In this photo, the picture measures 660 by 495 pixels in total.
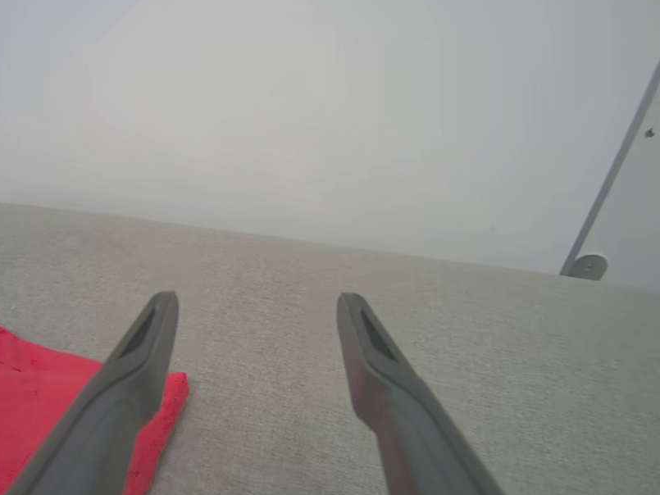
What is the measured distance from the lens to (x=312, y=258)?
41.6 cm

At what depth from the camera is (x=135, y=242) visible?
0.417 metres

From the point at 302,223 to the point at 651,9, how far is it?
446 mm

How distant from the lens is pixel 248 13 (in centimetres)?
46.0

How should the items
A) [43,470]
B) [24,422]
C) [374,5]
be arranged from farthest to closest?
[374,5], [24,422], [43,470]

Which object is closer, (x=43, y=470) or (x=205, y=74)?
(x=43, y=470)

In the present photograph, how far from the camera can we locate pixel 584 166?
0.527 m

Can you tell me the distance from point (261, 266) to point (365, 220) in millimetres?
247

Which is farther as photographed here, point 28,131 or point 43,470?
point 28,131

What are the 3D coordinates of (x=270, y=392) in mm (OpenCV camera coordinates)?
(-40, 100, 279)

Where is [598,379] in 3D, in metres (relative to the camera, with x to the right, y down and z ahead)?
(0.187, 0.093, 0.323)

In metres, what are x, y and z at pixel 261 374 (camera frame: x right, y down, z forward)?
(-0.049, 0.091, 0.290)

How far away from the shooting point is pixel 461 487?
65 mm

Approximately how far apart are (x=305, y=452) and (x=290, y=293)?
14.1 cm

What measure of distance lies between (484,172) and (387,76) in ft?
0.563

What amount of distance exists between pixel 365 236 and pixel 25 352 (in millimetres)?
456

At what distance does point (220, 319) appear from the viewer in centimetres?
32.9

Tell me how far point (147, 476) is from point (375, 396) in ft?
0.682

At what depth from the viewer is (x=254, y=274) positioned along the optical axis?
38.2 centimetres

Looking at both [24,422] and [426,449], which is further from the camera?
[24,422]

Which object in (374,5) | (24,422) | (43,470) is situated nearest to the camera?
(43,470)

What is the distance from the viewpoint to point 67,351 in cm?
28.8

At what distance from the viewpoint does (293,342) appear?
31.5cm
